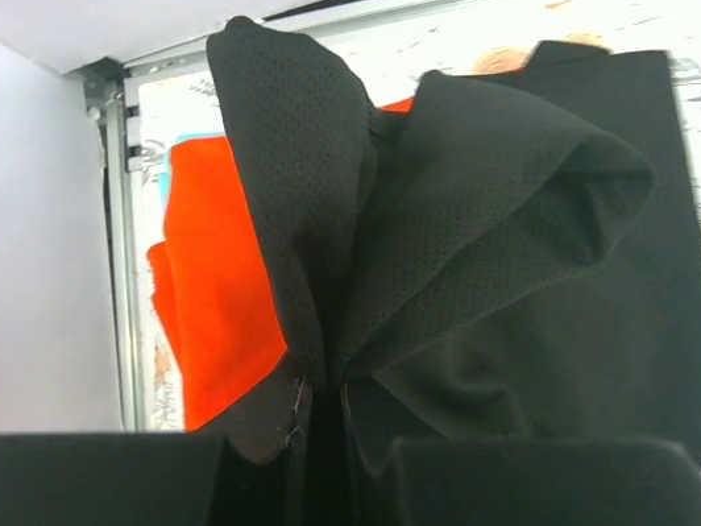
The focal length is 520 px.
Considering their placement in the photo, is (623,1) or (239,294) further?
(623,1)

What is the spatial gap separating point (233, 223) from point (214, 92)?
13.7 cm

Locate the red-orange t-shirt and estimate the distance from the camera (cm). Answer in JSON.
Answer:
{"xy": [215, 280], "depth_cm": 23.8}

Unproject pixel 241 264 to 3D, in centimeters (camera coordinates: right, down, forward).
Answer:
(-5.1, 0.1, 24.0)

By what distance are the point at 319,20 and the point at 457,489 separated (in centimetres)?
35.3

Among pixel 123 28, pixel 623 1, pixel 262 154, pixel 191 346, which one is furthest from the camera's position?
pixel 123 28

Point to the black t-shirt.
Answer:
[498,253]

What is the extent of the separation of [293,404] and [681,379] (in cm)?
22.2

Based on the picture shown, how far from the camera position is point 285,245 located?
0.11 meters

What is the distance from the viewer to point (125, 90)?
37.3cm

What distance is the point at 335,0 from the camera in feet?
1.12

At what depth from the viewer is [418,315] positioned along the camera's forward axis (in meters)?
0.12

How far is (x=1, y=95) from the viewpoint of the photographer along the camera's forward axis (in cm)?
30.7

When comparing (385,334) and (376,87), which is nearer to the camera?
(385,334)

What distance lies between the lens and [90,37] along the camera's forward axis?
333 millimetres

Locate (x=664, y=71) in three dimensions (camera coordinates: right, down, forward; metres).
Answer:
(0.157, -0.096, 0.266)

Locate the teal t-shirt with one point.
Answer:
(164,187)

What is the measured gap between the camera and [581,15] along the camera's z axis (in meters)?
0.30

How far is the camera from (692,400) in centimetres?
23.9

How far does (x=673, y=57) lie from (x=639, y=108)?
0.06m
